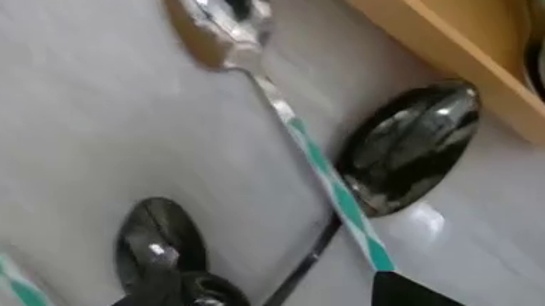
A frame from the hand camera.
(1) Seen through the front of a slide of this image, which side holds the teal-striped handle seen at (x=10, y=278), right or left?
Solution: left
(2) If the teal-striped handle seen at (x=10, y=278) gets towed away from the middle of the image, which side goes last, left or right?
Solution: right
